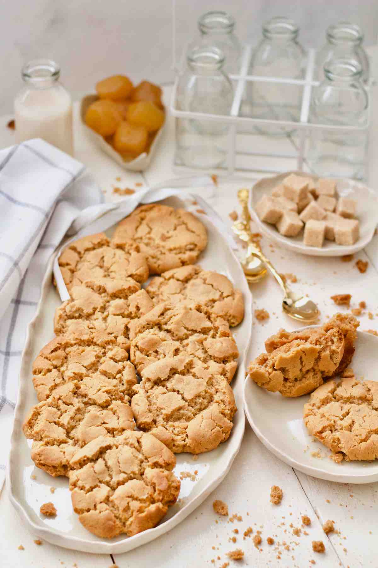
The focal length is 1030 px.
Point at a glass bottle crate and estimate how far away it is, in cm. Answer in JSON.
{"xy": [265, 145], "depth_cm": 107.6}
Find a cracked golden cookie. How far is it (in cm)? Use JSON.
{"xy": [122, 484], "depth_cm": 71.5}
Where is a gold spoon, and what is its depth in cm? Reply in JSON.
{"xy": [256, 252], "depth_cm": 91.7}
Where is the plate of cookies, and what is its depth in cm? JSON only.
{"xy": [132, 381], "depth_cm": 78.3}
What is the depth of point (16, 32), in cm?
105.5
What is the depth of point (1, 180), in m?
0.93
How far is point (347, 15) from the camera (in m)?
1.19
